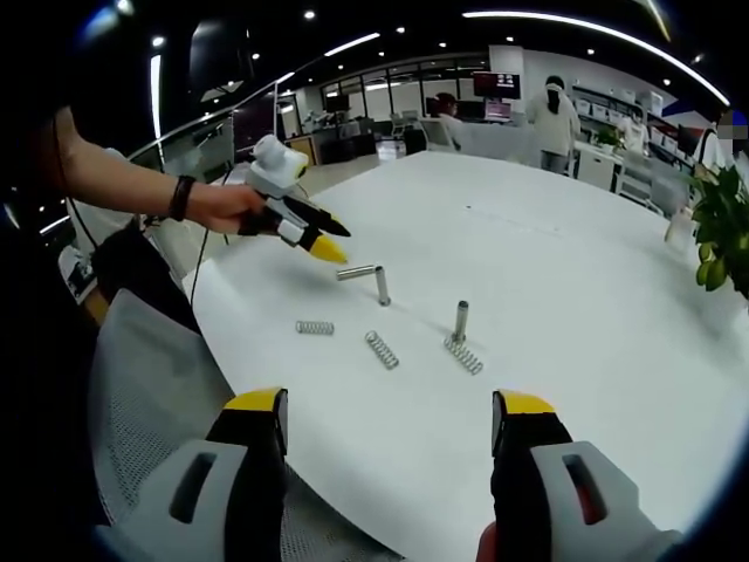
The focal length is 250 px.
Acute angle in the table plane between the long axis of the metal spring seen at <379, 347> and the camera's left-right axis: 60°
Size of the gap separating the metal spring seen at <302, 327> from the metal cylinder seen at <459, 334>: 5.8 inches
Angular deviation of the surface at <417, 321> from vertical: 90°
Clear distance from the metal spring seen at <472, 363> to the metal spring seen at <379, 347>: 2.2 inches
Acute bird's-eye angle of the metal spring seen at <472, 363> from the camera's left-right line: 58°
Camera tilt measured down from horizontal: 39°
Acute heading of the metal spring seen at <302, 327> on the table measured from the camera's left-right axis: 9°
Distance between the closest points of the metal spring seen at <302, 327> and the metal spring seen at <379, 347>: 1.8 inches
